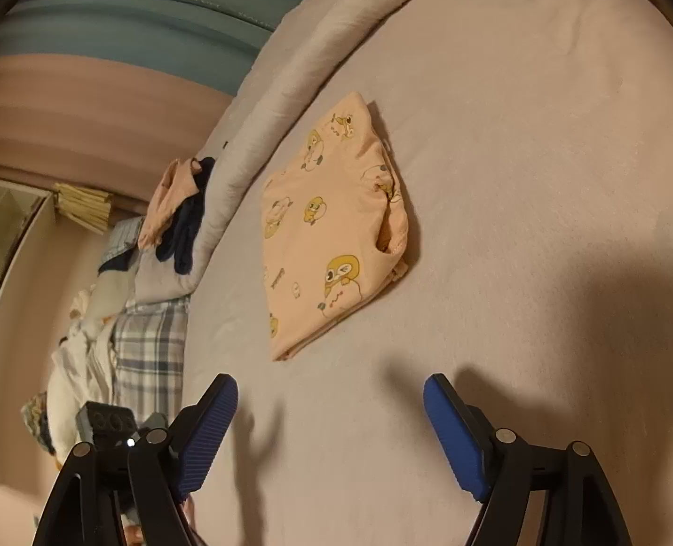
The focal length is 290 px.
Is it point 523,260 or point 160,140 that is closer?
point 523,260

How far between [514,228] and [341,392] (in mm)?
150

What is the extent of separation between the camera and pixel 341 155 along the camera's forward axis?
23.3 cm

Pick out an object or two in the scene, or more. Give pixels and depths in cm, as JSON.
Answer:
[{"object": "plaid cloth", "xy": [151, 350], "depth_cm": 76.7}]

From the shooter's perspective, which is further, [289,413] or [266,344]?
[266,344]

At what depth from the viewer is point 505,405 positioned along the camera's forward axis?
98 mm

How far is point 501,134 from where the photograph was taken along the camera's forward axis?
13.5cm

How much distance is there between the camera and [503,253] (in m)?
0.12

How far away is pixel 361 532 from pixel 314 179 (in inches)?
11.43

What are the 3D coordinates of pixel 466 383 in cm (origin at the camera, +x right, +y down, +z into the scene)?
(6.1, 5.0, 11.8)

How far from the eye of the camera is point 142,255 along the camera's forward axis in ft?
3.53

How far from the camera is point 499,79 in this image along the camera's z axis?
138 millimetres

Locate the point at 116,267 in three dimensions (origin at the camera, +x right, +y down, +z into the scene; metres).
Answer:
(-1.041, -0.054, 1.086)

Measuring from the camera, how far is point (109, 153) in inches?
41.56

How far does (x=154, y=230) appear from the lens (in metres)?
0.68

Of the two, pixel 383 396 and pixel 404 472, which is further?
pixel 383 396

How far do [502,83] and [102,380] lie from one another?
3.882ft

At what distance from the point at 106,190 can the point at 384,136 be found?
169.9cm
